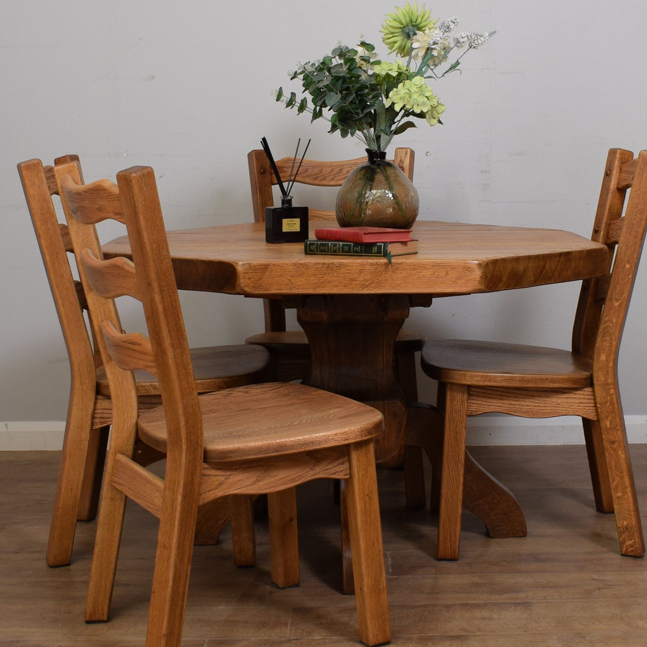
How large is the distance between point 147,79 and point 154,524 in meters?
1.49

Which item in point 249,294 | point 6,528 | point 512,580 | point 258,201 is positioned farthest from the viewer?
point 258,201

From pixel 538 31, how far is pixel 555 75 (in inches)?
6.1

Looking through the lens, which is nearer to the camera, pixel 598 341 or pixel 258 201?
pixel 598 341

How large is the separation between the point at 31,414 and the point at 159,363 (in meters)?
1.85

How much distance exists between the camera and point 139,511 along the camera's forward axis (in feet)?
8.03

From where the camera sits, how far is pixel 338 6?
282 centimetres

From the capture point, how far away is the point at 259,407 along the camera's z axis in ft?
5.54

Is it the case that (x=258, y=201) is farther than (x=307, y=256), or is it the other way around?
(x=258, y=201)

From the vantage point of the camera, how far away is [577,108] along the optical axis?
112 inches

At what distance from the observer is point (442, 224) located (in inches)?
97.5

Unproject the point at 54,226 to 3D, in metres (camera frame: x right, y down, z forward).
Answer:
(-0.61, -0.22, 1.90)

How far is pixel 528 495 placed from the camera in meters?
2.50

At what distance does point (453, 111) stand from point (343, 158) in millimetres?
407

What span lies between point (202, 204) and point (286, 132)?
1.27 ft

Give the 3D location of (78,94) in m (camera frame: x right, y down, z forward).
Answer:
(-0.83, -0.78, 2.88)

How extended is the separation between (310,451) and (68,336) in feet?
2.43

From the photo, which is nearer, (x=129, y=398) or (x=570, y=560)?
(x=129, y=398)

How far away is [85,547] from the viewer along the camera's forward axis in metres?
2.19

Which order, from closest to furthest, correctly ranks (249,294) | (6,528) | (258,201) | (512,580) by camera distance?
1. (249,294)
2. (512,580)
3. (6,528)
4. (258,201)

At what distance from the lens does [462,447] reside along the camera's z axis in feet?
6.62

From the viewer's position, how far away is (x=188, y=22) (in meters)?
2.84

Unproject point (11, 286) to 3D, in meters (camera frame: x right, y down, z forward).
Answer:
(-1.11, -0.13, 3.00)
